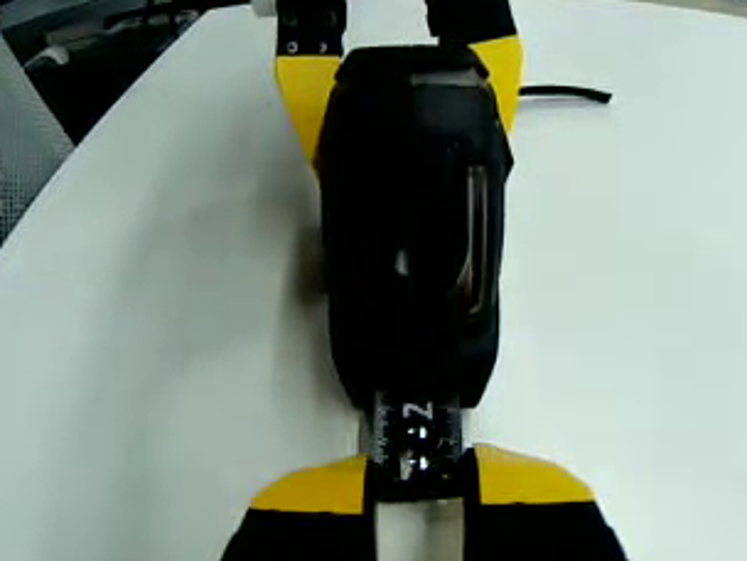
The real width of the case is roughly 43 millimeters.
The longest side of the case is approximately 91 millimeters.
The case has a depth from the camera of 113 millimeters.
